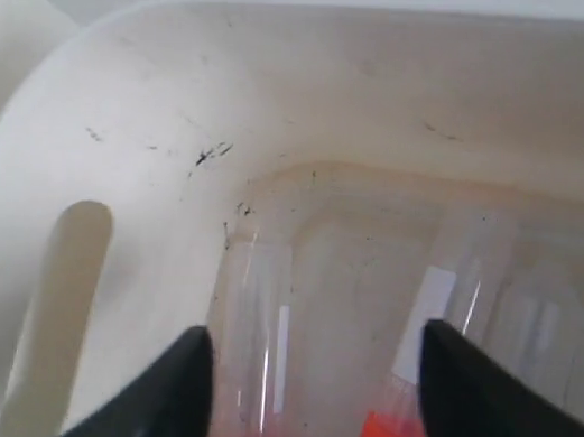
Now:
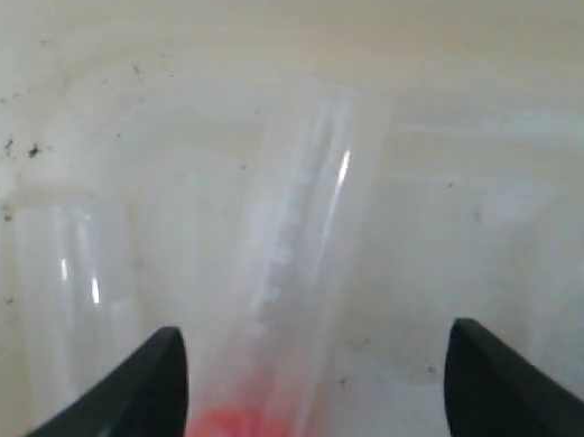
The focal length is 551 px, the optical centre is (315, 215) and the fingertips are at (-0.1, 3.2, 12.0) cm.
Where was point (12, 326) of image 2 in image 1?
[215, 313]
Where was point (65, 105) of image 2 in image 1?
[271, 189]
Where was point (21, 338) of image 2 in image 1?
[218, 322]
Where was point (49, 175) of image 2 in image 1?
[251, 227]
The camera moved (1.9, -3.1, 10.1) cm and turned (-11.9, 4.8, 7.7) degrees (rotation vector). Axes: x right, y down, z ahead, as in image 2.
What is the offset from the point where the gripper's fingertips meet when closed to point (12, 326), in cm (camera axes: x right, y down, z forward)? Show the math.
Match in image 1: (215, 313)
Lens distortion: small
With the camera's turn undone = (215, 313) rotated by (11.9, -4.8, -7.7) degrees = (175, 214)
Parallax in x = 175 - 12 = 163 px
Pixels from centre = 175 - 315 = -140 px
Depth = (focal length * move right - pixels from centre * move ahead) / parallax = (551 * 1.9 - (-140) * 10.1) / 163 = (1046.9 - (-1414)) / 163 = 2460.9 / 163 = 15.1 cm
Right of the camera = (x - centre x) * depth / focal length = (12 - 315) * 15.1 / 551 = -8.3 cm
Down from the camera = (y - centre y) * depth / focal length = (326 - 215) * 15.1 / 551 = 3.0 cm
Offset = (right, down, depth) - fingertips = (-8.3, 3.0, 15.1) - (-0.1, 3.2, 12.0) = (-8.2, -0.2, 3.1) cm
Is that point where the fingertips would close? no
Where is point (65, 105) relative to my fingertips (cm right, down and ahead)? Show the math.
Match in image 1: (271, 189)
Lens distortion: small
With the camera's turn undone = (271, 189) rotated by (11.9, -4.8, -7.7) degrees = (211, 81)
Parallax in x = 211 - 65 = 146 px
Pixels from centre = 211 - 315 = -104 px
Depth = (focal length * move right - pixels from centre * move ahead) / parallax = (551 * 1.9 - (-104) * 10.1) / 146 = (1046.9 - (-1050.4)) / 146 = 2097.3 / 146 = 14.4 cm
Right of the camera = (x - centre x) * depth / focal length = (65 - 315) * 14.4 / 551 = -6.5 cm
Down from the camera = (y - centre y) * depth / focal length = (105 - 215) * 14.4 / 551 = -2.9 cm
Offset = (right, down, depth) - fingertips = (-6.5, -2.9, 14.4) - (-0.1, 3.2, 12.0) = (-6.4, -6.1, 2.4) cm
Is that point where the fingertips would close? no
